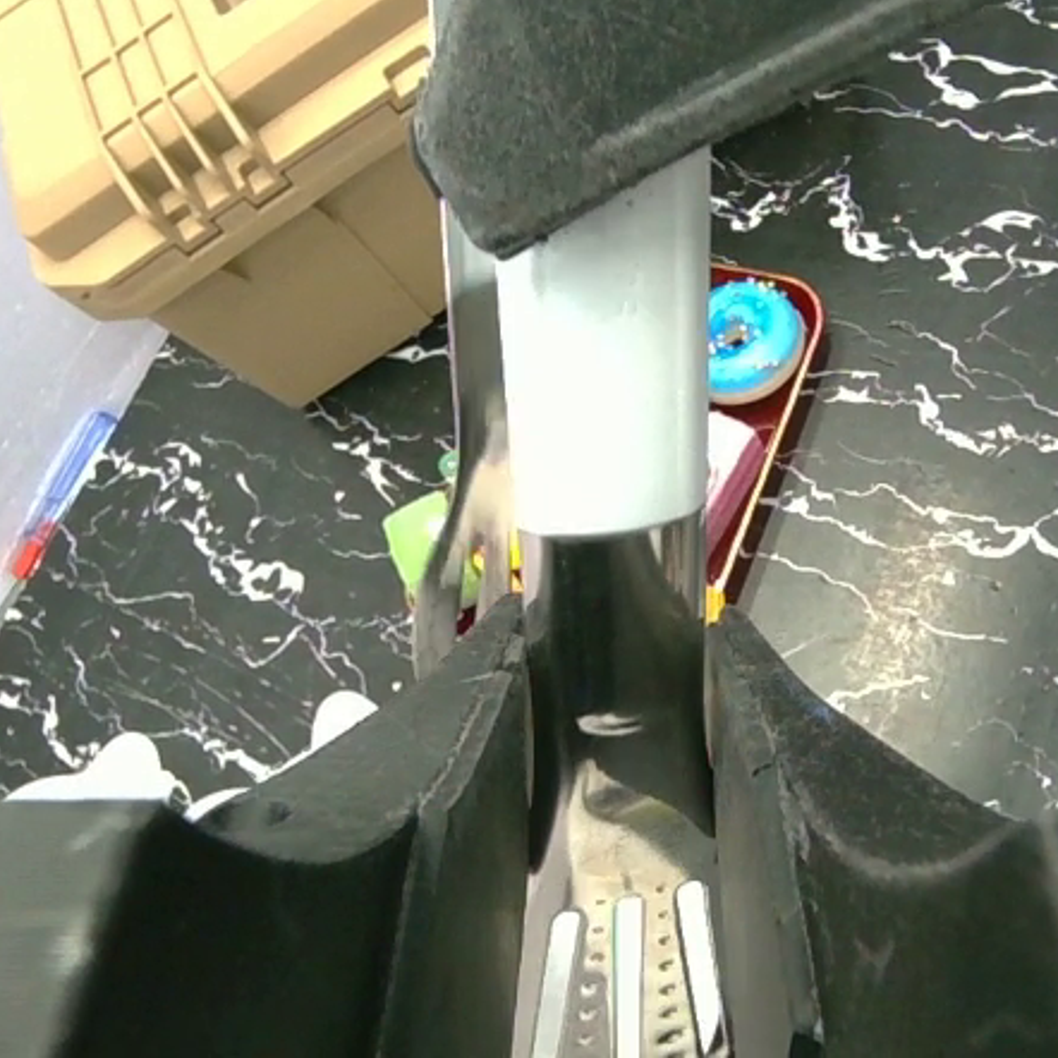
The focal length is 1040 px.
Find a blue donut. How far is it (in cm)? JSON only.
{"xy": [752, 317], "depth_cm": 53.5}
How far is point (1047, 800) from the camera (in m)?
0.440
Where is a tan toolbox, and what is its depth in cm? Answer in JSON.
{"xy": [204, 99], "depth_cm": 44.7}
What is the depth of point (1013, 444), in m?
0.502
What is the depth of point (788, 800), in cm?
7.7
